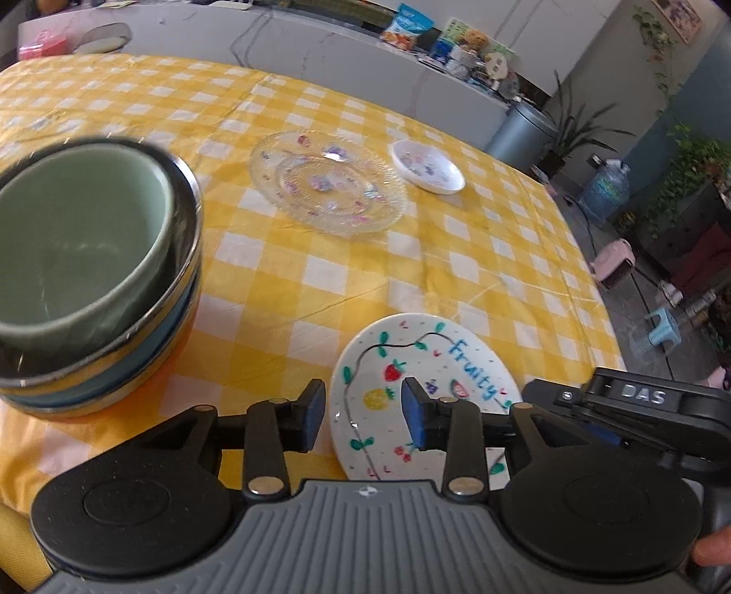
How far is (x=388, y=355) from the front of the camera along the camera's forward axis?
0.216m

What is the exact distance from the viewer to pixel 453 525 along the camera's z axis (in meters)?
0.048

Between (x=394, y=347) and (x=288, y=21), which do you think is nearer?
(x=394, y=347)

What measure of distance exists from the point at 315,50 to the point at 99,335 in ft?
5.497

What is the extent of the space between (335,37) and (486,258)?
1.478 meters

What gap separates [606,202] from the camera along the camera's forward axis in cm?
181.0

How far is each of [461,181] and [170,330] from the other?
1.228 ft

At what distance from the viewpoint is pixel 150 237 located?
0.399ft

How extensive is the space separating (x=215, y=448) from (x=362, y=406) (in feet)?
0.393

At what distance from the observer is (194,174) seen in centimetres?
25.0

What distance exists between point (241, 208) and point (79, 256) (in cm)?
14.4

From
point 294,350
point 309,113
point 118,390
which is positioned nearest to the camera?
point 118,390

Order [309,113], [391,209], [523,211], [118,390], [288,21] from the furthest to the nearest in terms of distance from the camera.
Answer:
[288,21]
[523,211]
[309,113]
[391,209]
[118,390]

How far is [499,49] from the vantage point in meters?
1.337

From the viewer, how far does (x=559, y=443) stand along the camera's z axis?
0.253 ft

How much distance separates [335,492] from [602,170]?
2545mm

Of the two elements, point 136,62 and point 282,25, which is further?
point 282,25

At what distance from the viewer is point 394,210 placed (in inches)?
12.48

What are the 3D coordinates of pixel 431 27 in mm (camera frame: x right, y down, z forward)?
(331, -1417, 1289)

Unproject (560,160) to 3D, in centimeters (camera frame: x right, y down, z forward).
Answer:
(115.1, -85.6, 164.8)

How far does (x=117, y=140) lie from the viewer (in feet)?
0.373

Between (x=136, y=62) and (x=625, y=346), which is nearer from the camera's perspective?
(x=136, y=62)

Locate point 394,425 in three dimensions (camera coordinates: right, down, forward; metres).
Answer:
(0.017, 0.071, 0.194)
